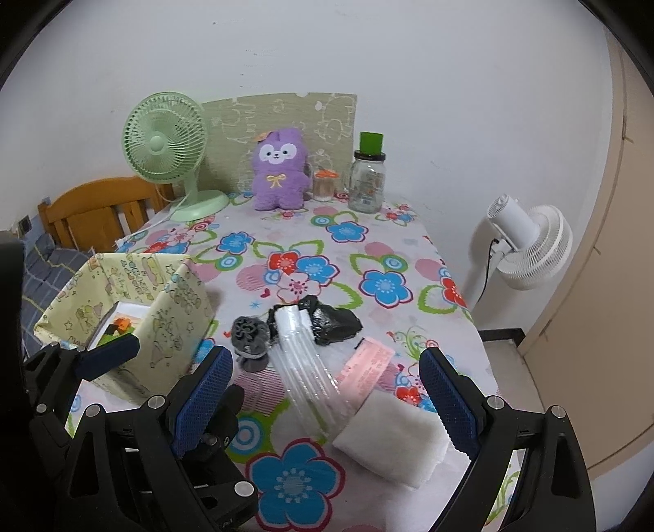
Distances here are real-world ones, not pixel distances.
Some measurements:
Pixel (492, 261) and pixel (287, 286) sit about sixty-two centimetres from each other.
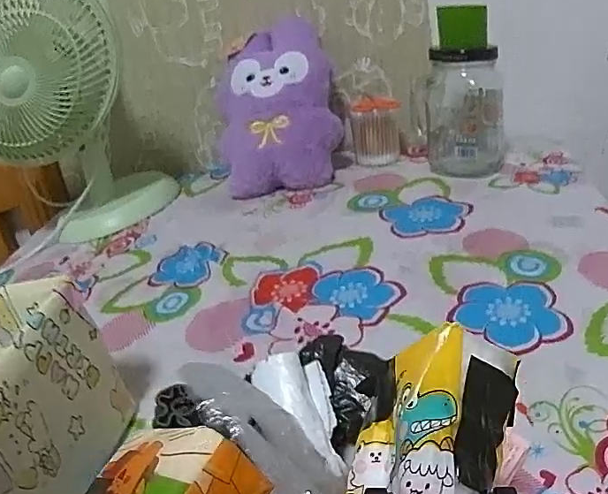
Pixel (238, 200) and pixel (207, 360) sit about thirty centimetres from each other.
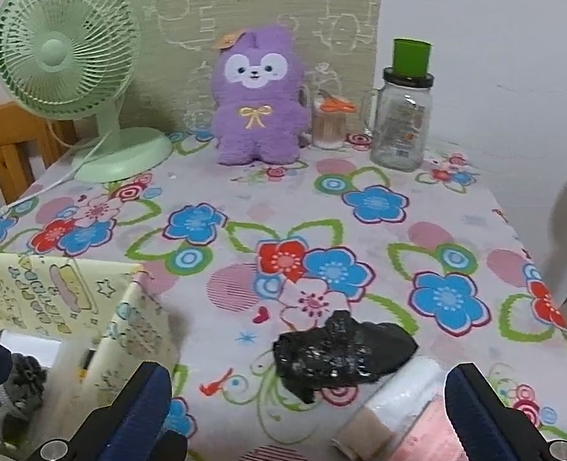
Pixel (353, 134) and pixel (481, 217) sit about twenty-nine centimetres from each other.
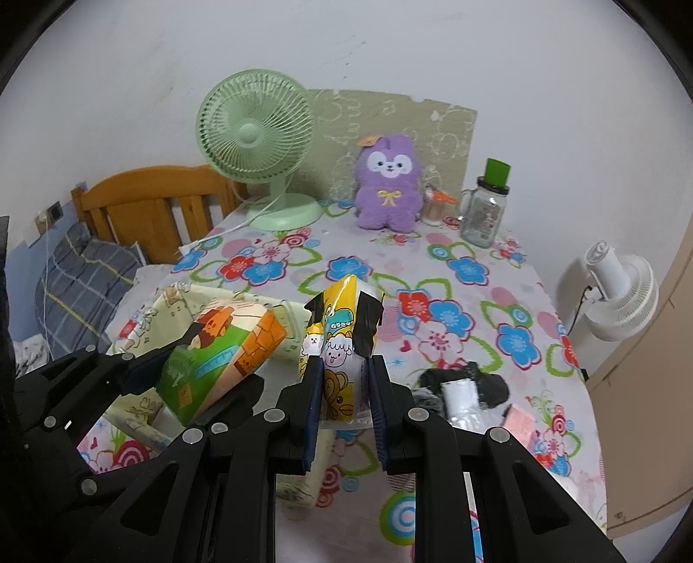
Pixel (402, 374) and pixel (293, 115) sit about forty-one centimetres from each other.
